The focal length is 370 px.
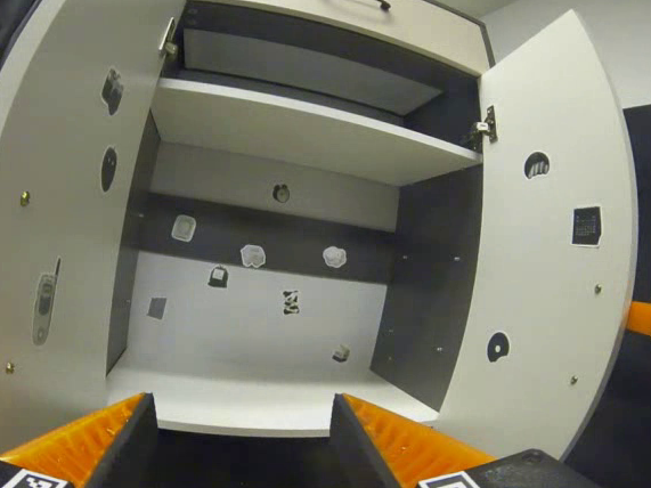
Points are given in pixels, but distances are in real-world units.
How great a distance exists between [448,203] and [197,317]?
48.0cm

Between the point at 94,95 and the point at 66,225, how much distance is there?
9.5cm

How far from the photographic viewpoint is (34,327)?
0.143 m

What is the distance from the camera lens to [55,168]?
14.6 centimetres

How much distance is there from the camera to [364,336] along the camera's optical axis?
0.686 meters

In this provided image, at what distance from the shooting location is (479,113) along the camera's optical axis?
508mm

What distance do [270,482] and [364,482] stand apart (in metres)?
0.501

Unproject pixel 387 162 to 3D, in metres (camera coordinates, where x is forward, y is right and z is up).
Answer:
(0.590, 0.106, 0.152)

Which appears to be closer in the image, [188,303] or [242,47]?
[242,47]

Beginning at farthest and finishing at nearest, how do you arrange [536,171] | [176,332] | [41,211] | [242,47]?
1. [176,332]
2. [242,47]
3. [536,171]
4. [41,211]

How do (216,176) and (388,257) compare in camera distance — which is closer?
(216,176)

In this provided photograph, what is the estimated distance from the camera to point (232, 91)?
0.397 meters

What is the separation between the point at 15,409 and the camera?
114mm

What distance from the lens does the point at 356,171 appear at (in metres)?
0.668

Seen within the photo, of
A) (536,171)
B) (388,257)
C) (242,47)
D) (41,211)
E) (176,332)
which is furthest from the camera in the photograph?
(388,257)

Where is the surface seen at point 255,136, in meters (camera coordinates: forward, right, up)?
(0.531, -0.102, 0.189)

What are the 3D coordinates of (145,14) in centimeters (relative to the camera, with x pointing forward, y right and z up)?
(22.0, -13.7, 22.2)

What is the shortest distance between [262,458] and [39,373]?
51.0 cm

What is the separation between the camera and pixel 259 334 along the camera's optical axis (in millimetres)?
627

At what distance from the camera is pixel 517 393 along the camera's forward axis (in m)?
0.334

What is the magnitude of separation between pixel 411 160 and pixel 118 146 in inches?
17.31

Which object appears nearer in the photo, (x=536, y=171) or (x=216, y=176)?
(x=536, y=171)

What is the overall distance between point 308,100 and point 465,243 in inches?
16.85
